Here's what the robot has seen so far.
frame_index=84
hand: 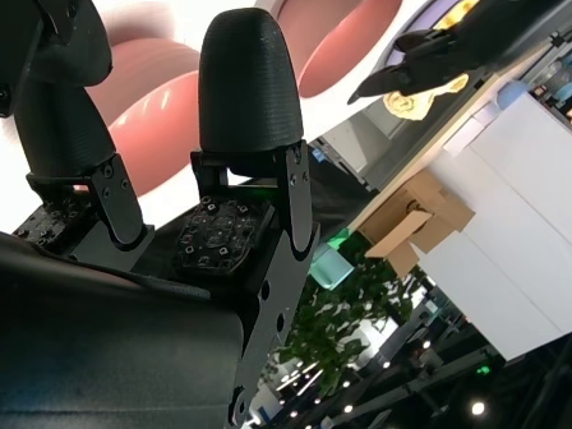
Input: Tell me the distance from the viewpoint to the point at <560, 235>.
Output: 208.7 centimetres
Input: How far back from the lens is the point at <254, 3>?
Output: 39.6 centimetres
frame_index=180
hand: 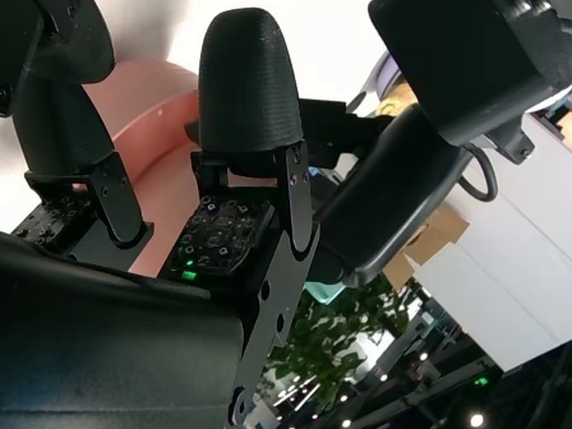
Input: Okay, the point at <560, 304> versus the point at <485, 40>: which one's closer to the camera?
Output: the point at <485, 40>
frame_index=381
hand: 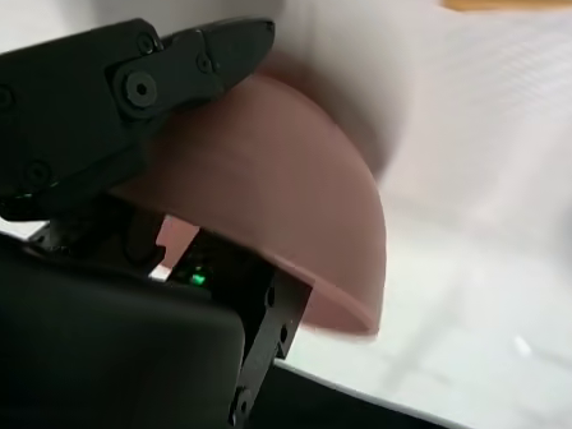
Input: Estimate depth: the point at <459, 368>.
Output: 34.0 centimetres
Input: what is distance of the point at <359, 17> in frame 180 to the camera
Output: 57.5 centimetres
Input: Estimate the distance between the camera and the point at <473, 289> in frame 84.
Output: 238.5 centimetres
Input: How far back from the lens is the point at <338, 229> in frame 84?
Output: 119.1 centimetres
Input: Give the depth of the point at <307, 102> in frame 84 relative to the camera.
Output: 63.6 centimetres
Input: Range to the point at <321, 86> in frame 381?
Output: 17.9 centimetres
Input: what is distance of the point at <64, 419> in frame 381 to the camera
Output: 6.3 centimetres
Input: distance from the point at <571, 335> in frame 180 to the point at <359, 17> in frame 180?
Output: 208.1 centimetres
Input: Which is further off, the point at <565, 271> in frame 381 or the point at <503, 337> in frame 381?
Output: the point at <503, 337> in frame 381
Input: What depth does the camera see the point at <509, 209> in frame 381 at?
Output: 19.7 centimetres
